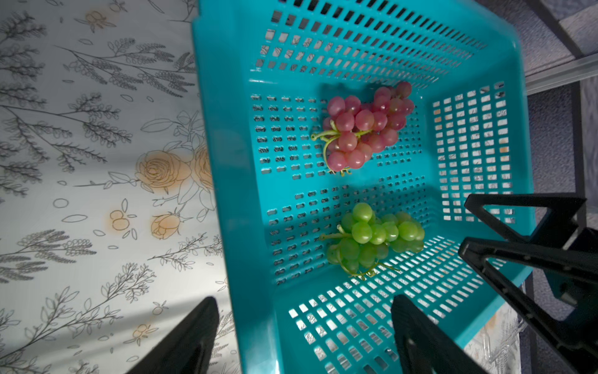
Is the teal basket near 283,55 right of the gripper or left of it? Left.
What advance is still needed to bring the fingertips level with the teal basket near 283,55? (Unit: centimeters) Approx. 13.8 centimeters.
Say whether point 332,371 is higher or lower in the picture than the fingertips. Lower.
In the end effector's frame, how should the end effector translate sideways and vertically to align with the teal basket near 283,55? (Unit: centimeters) 1.5 centimeters to the left, 10.0 centimeters up.
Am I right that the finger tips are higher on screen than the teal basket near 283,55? No.
